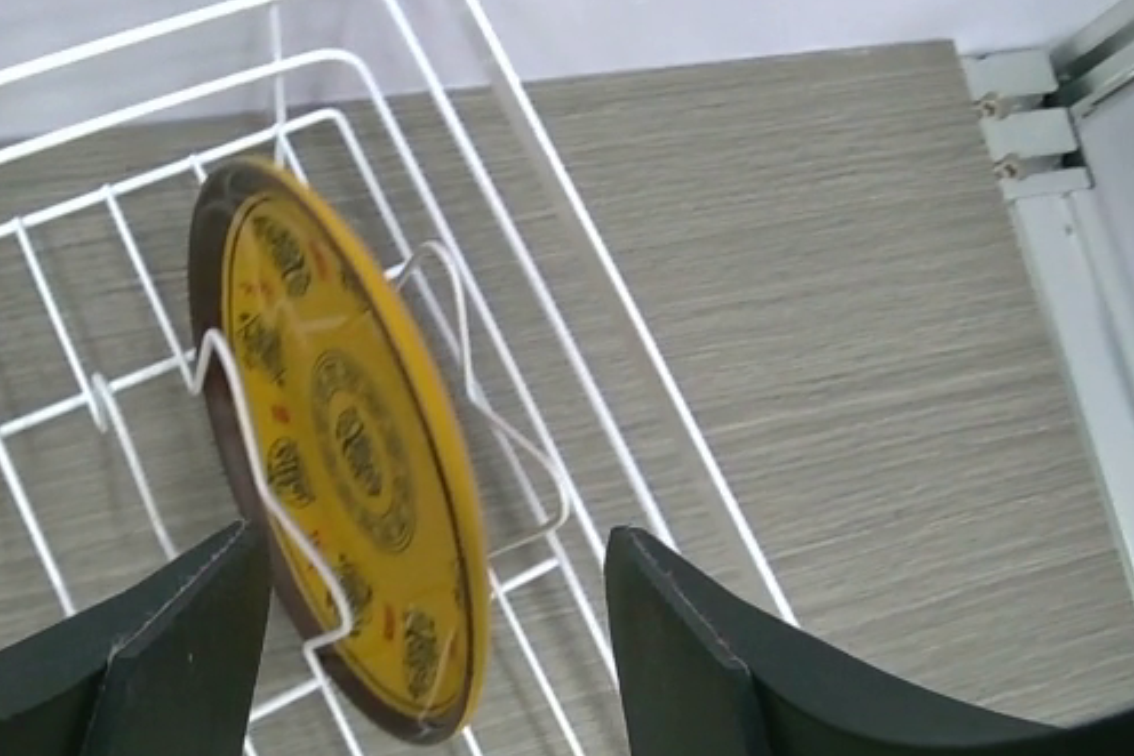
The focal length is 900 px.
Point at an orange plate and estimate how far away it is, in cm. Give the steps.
Location: (362, 444)
Edge pixels: (239, 161), (464, 722)
Span in pixels = sqrt((464 - 239)**2 + (722 - 161)**2) = 604 px
Real span ~ 14.3 cm
Depth = focal length * real span / span in pixels = 900 * 14.3 / 604 = 21.3 cm
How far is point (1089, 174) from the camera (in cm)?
41.1
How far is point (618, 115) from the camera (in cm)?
35.3
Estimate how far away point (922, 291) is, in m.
0.361
